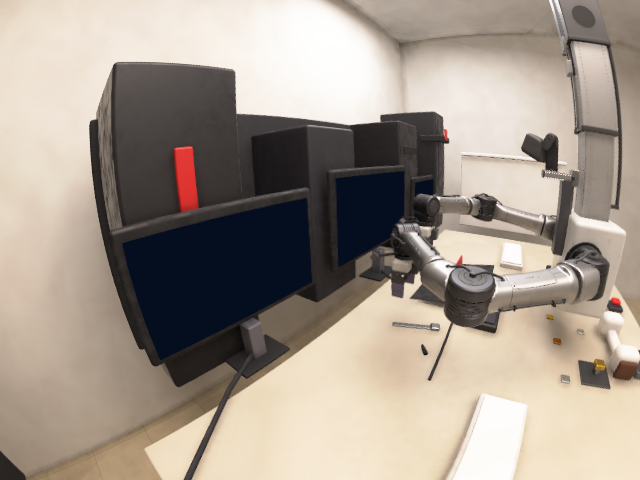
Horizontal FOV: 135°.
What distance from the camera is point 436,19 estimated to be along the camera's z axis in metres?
2.087

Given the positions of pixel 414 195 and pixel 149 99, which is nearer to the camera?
pixel 149 99

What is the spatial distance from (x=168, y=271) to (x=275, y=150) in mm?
665

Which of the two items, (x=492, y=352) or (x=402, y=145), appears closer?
(x=492, y=352)

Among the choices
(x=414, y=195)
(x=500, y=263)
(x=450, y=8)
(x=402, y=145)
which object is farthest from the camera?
(x=450, y=8)

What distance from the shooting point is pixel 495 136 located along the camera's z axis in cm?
254.1

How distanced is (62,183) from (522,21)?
3947 millimetres

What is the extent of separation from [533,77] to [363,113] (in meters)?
2.129

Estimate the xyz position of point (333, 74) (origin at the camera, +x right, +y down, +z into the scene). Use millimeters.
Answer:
(114, -1399, 1998)

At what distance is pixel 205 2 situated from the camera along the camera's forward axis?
1036 mm

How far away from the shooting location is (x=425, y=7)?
73.88 inches

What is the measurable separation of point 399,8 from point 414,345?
2.993m

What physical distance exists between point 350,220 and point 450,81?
9.391 feet

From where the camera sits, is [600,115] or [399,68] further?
[399,68]

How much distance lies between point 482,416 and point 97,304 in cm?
150.9

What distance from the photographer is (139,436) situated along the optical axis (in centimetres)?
103.6

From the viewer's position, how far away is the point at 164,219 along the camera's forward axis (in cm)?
52.4

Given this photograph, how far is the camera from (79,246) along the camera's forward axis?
867mm

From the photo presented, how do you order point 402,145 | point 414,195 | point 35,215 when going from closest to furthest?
point 35,215
point 402,145
point 414,195

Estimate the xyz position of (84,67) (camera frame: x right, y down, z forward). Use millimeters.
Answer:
(-1045, -766, 698)

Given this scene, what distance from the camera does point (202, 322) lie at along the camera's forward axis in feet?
2.048

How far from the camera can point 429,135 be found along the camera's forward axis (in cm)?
183.6

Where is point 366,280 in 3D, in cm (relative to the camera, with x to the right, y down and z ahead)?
(51.4, 44.8, 294.6)
